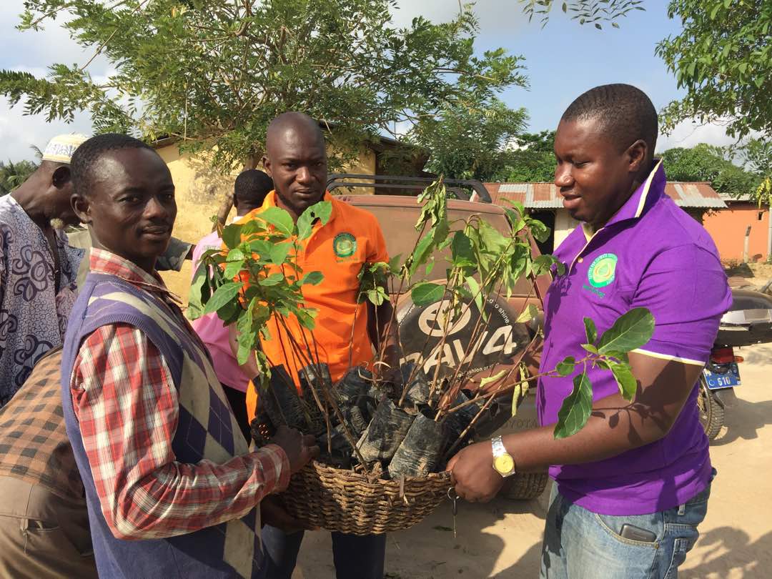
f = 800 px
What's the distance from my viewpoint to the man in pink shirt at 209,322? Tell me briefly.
Roughly 365 cm from the viewpoint.
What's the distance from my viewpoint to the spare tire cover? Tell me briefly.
Roughly 390 cm from the viewpoint.
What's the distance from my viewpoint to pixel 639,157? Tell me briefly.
Roughly 254 cm from the viewpoint.
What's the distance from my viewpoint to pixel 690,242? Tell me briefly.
Roughly 242 cm from the viewpoint.
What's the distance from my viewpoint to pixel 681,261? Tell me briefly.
Roughly 240 cm from the viewpoint.
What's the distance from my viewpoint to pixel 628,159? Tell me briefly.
Roughly 253 cm from the viewpoint.
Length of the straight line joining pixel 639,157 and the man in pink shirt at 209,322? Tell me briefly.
203 cm or so.
